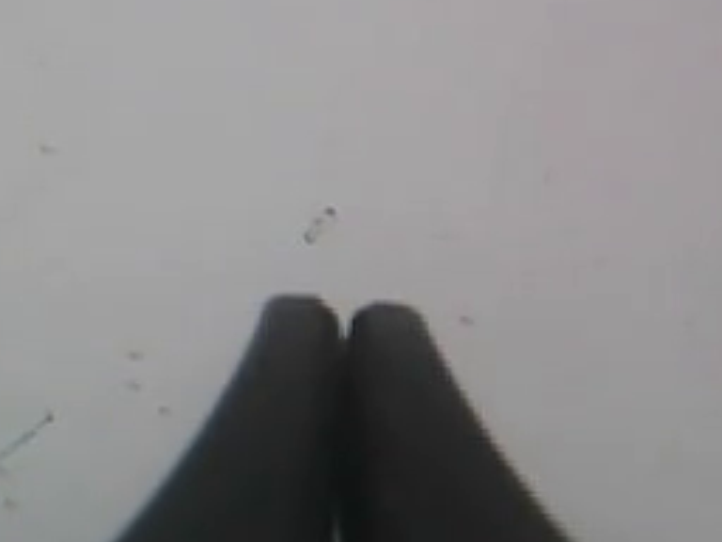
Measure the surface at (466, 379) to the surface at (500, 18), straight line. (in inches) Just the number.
2.7
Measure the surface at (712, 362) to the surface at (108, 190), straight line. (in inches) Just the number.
4.5
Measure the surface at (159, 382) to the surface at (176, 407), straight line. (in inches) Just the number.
0.2
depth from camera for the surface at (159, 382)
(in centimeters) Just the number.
25.2
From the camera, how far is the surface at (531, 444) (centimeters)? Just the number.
25.5
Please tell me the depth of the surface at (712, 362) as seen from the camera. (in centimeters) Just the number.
25.8
